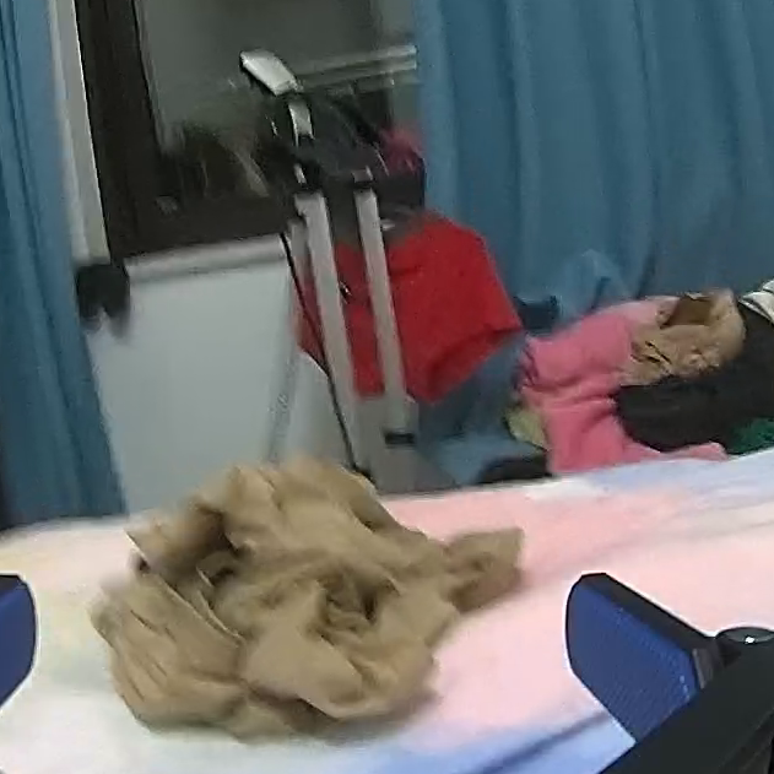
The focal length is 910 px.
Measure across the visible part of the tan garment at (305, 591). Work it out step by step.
True size ~ 16.2 cm
Endpoints: (287, 734), (322, 463)
Size in the image = sqrt((322 - 287)**2 + (734 - 463)**2) = 273 px
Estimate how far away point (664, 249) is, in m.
1.65
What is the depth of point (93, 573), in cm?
70.3
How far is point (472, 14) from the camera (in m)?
1.64
